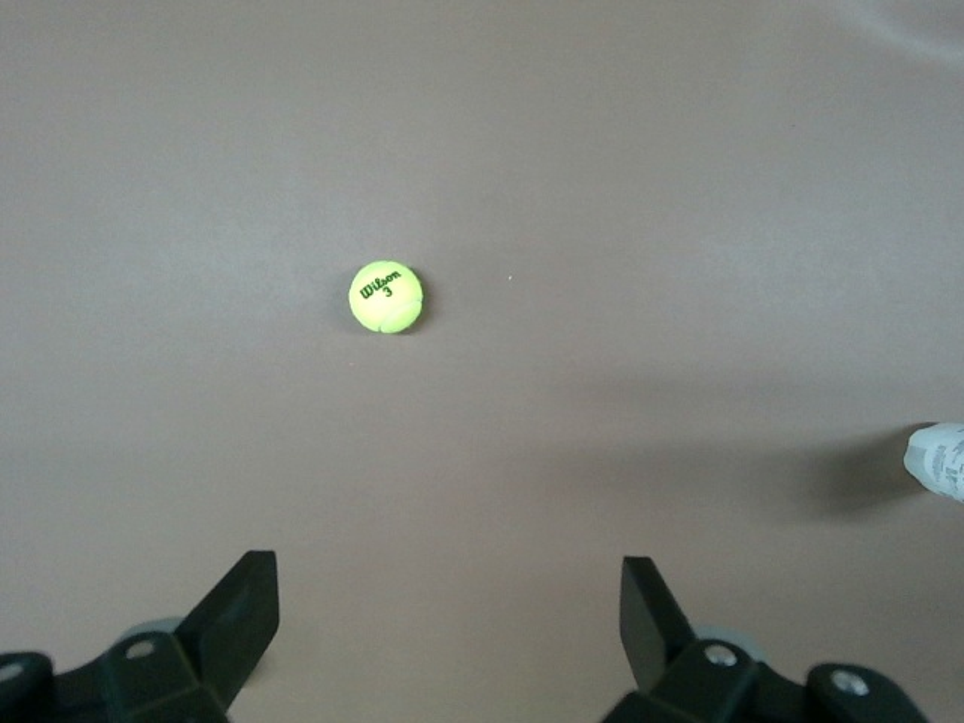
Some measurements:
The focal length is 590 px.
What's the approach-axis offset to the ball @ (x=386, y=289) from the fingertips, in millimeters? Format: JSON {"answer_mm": 382}
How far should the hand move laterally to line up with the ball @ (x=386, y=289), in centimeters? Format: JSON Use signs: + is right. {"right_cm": -8.2}
